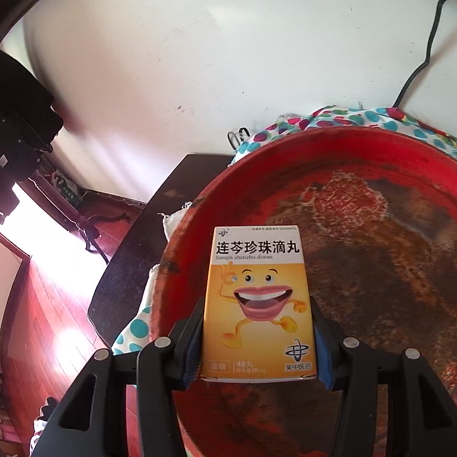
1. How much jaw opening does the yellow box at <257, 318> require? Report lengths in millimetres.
Somewhere near 50 mm.
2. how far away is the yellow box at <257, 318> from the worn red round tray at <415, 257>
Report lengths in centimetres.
Around 14.0 cm, point to point.
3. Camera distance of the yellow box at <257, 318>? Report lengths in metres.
The yellow box at <257, 318> sits about 0.095 m away.
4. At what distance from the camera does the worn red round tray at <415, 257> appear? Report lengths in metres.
The depth is 0.142 m.
